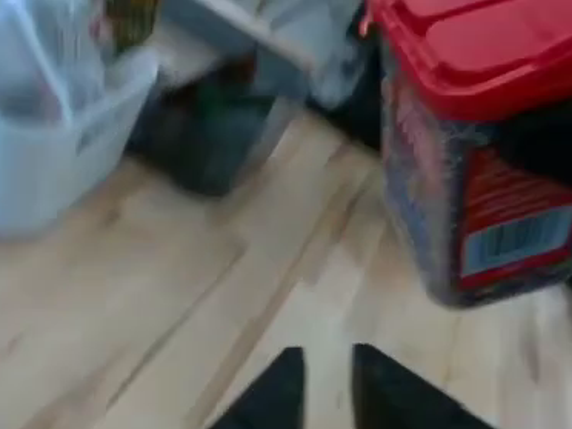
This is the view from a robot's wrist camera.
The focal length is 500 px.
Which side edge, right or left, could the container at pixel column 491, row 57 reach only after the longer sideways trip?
Left

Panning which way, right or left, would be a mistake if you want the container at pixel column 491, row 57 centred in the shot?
Left

